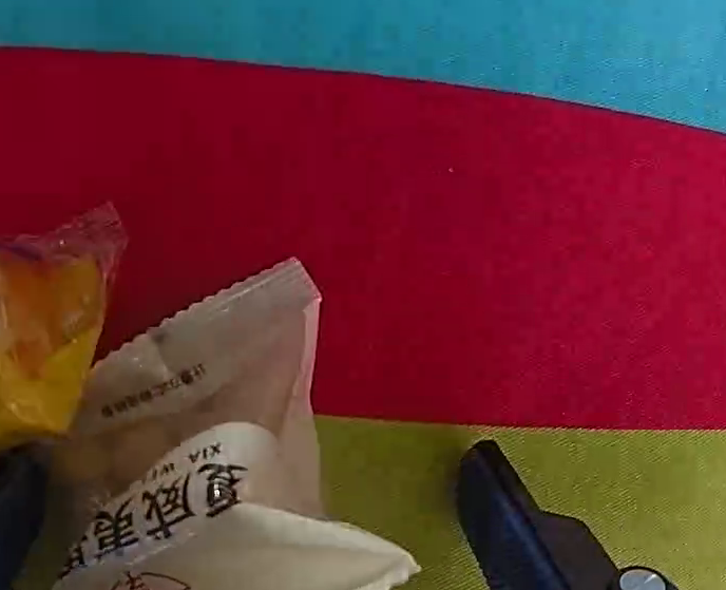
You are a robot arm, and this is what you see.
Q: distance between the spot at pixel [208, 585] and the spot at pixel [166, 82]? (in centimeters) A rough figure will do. 9cm
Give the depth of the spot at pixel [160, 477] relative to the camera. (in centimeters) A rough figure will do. 8cm
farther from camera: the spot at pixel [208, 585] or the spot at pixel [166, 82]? the spot at pixel [166, 82]
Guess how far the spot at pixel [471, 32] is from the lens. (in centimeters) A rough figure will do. 12cm
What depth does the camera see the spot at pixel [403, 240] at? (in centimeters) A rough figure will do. 12cm
